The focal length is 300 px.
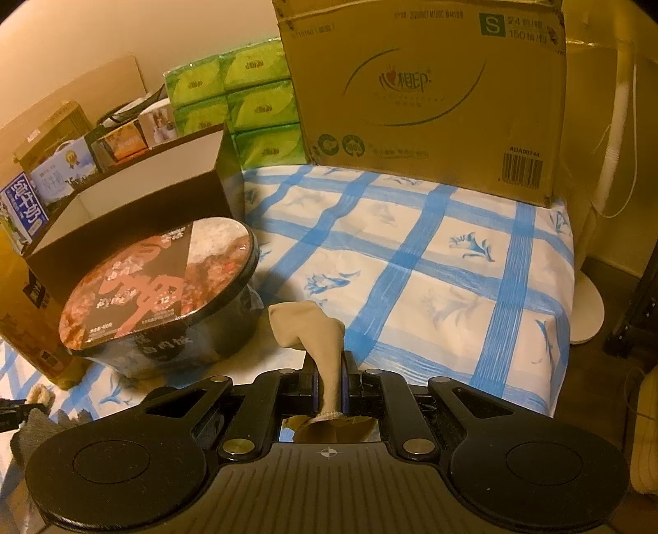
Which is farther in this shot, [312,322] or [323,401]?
[312,322]

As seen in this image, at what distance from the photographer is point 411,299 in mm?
279

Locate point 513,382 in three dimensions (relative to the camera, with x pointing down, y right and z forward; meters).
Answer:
(0.077, 0.144, 0.199)

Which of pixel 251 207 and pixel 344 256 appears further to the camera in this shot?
pixel 251 207

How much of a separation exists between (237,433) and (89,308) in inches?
9.60

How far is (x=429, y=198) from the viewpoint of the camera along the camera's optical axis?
386 mm

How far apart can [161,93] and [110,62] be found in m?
0.54

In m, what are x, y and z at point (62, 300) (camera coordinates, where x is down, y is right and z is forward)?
(0.023, -0.371, 0.312)

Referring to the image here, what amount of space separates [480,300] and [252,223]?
1.012 ft

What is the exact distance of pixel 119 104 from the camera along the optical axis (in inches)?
49.72

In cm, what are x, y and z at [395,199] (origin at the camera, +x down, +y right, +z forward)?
(-11.3, 9.0, 39.5)

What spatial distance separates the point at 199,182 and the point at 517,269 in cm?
34.3

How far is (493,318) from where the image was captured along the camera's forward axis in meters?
0.24

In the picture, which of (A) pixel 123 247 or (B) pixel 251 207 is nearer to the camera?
(A) pixel 123 247

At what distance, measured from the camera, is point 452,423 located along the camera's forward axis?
66mm

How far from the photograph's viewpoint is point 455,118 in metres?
0.33

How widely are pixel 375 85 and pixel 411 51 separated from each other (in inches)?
2.99

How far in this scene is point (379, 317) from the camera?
27.0 centimetres

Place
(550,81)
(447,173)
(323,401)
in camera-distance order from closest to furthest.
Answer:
(323,401)
(550,81)
(447,173)

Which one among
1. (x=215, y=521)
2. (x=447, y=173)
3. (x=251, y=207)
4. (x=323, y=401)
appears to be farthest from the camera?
(x=251, y=207)

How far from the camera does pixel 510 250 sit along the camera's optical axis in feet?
0.97

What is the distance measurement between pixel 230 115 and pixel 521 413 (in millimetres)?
600

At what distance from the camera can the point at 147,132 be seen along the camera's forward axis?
565mm
